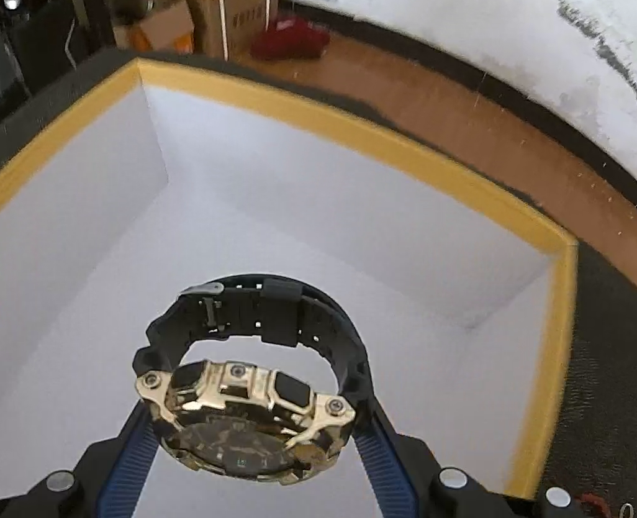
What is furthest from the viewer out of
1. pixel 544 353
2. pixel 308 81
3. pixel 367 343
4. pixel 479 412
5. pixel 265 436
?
pixel 308 81

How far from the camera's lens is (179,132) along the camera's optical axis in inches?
8.28

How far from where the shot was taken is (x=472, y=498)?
6.6cm

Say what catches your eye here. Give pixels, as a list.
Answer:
- dark mat (629, 401)

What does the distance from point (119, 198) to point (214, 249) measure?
2.80 inches

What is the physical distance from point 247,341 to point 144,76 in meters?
0.164

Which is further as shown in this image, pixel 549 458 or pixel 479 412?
pixel 549 458

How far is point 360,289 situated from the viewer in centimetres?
23.3

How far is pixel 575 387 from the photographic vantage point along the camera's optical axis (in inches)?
9.00

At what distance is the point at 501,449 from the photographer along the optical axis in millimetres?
115

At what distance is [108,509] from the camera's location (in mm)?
60

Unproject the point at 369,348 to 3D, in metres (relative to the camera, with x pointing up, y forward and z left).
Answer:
(-0.051, 0.215, -0.030)

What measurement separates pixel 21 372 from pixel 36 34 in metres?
0.856

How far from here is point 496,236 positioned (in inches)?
6.38

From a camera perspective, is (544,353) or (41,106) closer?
(544,353)

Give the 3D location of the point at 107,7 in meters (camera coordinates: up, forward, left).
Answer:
(0.578, 0.605, 0.421)

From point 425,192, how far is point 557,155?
136.6 centimetres

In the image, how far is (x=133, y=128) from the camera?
20.0 centimetres
